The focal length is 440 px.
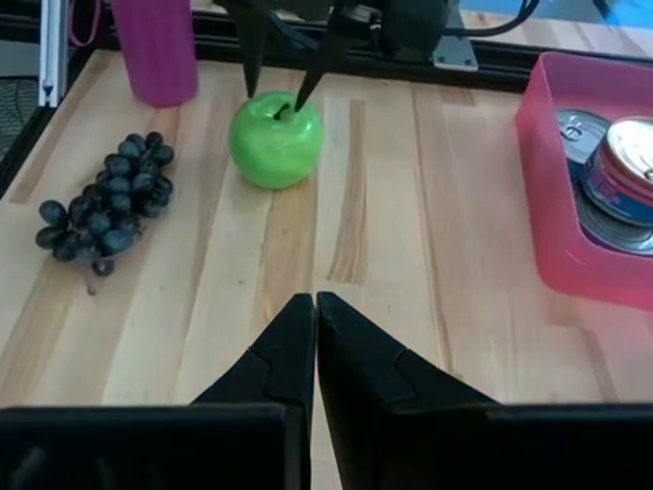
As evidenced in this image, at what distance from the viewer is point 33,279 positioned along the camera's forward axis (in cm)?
31.4

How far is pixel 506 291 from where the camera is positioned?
371 millimetres

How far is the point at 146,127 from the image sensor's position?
0.43m

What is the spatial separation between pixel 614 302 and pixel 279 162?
28.9 cm

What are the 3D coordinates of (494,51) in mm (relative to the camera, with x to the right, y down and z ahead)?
(201, -234, 552)

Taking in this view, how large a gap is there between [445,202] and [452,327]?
12.7 centimetres

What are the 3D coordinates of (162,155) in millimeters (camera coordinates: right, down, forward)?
(-141, -77, 368)

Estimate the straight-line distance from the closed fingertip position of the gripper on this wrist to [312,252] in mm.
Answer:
257

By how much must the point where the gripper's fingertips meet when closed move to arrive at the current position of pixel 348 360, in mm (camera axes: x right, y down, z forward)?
(5, 2, -34)

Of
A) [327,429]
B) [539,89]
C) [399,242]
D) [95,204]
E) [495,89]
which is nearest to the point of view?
[327,429]

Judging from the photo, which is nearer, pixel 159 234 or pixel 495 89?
pixel 159 234

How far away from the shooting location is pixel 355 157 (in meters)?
0.44

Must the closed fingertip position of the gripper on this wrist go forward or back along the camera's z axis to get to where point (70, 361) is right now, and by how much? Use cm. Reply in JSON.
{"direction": "forward", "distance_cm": 17.5}

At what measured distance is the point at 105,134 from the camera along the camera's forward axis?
0.41m

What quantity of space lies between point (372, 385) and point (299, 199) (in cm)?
34.0

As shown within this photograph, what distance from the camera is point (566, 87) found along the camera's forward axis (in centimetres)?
49.1

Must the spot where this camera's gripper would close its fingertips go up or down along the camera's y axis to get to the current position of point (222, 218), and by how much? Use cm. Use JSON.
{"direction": "up", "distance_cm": 4.0}

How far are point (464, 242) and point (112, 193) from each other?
29.4cm

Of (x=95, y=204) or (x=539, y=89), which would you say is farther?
(x=539, y=89)

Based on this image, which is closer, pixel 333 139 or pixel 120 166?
pixel 120 166

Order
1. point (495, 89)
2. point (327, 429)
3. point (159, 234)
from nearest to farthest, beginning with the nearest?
point (327, 429) < point (159, 234) < point (495, 89)

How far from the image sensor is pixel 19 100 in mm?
839

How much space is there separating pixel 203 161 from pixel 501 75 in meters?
0.35

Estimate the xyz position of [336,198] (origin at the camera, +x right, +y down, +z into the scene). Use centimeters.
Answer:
(0.8, -4.3, 40.5)

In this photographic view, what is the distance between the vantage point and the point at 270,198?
0.39 m

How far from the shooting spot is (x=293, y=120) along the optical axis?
0.36m

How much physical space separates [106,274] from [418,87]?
39.3 centimetres
